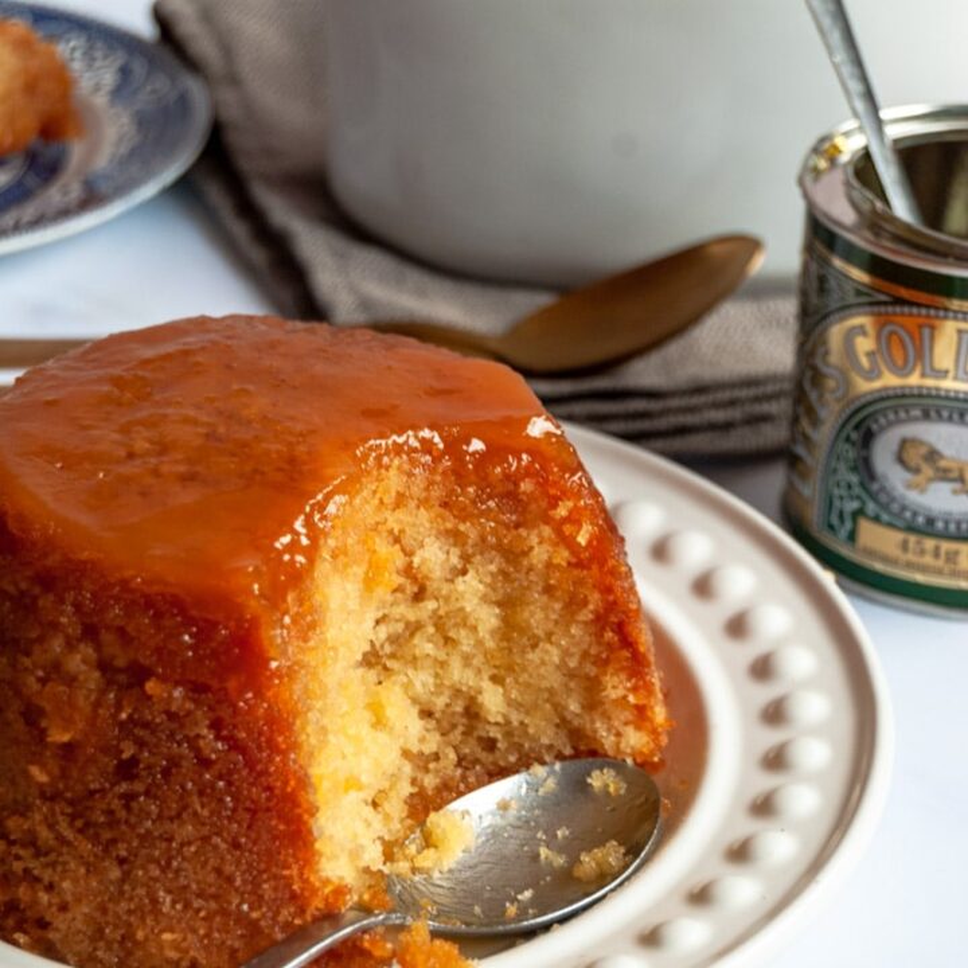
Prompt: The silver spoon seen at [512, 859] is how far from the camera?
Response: ~479 millimeters.

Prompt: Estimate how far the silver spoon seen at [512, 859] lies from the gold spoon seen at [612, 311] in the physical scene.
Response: ~203 millimeters.

